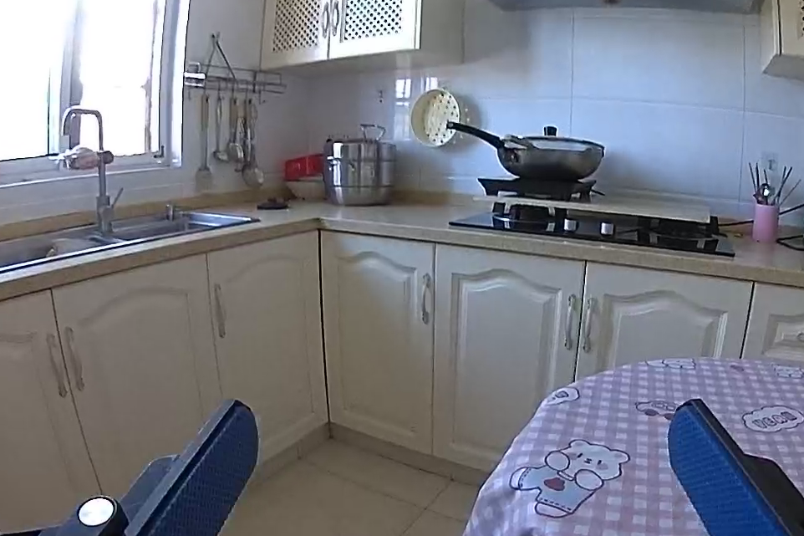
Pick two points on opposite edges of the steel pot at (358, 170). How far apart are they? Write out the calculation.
Real size ≈ 26.4 cm
Edge pixels: (323, 164), (394, 164)
Apparent size = 394 − 323 = 71 px
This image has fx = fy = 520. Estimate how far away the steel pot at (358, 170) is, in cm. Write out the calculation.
Depth = focal length × real size / apparent size = 520 × 26.4 / 71 = 193.4 cm
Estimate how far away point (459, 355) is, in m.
1.417
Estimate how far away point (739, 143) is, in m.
1.487
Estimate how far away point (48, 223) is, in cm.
117.5
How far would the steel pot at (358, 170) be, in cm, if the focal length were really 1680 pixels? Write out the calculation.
Depth = focal length × real size / apparent size = 1680 × 26.4 / 71 = 624.7 cm
